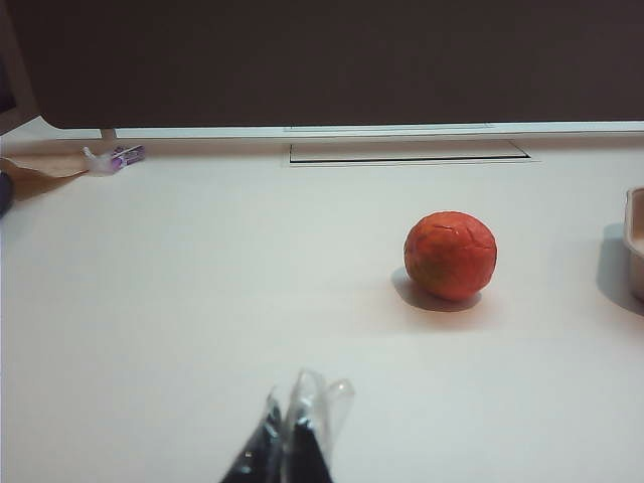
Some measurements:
How far away is the orange seen at x=450, y=255 from the hand's fingertips in cm? No need to be exact. -> Right now, the orange seen at x=450, y=255 is 28 centimetres from the gripper tips.
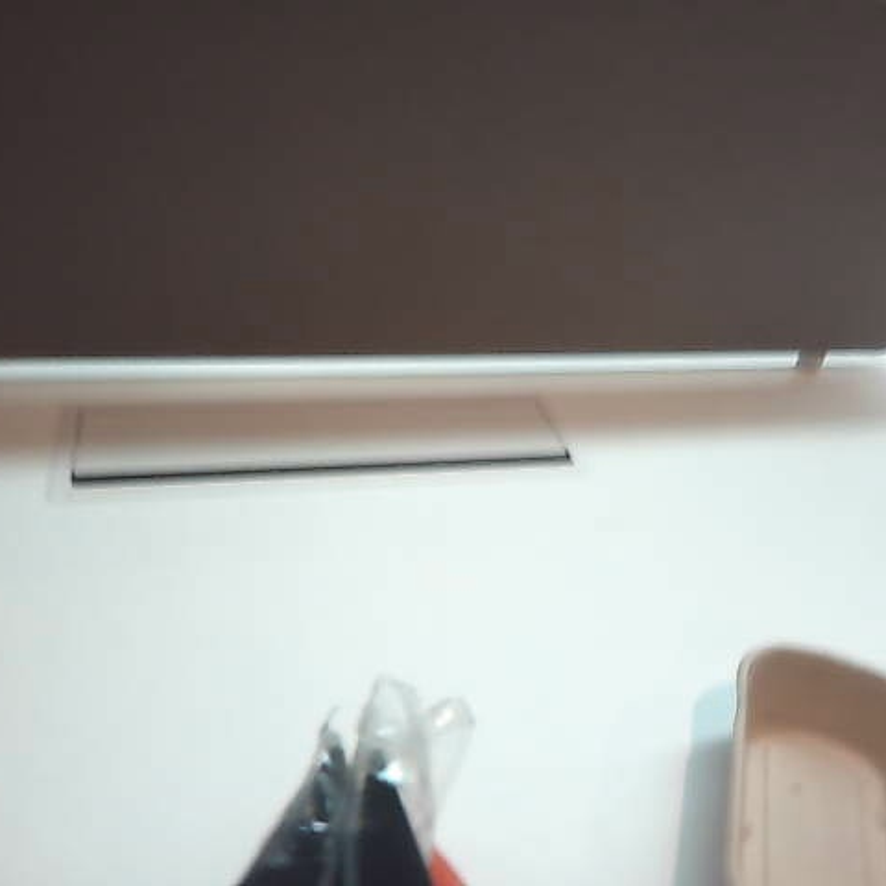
How far away is the paper lunchbox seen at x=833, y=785 from the hand's fingertips in cm? No need to be exact. -> Right now, the paper lunchbox is 44 centimetres from the gripper tips.
